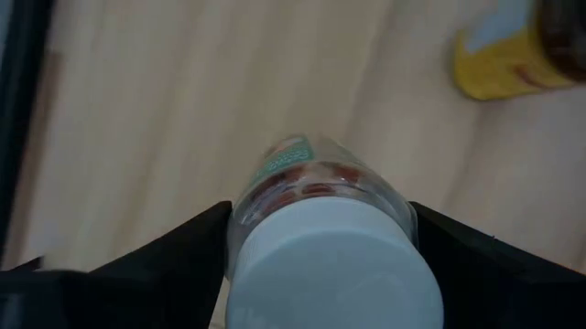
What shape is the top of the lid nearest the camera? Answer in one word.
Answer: Round
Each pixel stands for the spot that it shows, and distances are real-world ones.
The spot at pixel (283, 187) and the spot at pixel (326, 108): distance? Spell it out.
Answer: Fourteen centimetres
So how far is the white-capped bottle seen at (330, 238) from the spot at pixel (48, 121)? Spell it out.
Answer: Thirty-one centimetres
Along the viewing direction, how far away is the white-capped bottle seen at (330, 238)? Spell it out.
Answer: Six centimetres
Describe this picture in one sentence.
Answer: A black gripper is around a clear container with a white lid above a light wooden surface, with a blurry yellow and brown container off to the upper right.
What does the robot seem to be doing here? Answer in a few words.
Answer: Gripping a container
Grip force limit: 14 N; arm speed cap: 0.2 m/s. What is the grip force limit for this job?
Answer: The grip force limit is 14 N.
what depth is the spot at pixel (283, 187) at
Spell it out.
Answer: Nine centimetres
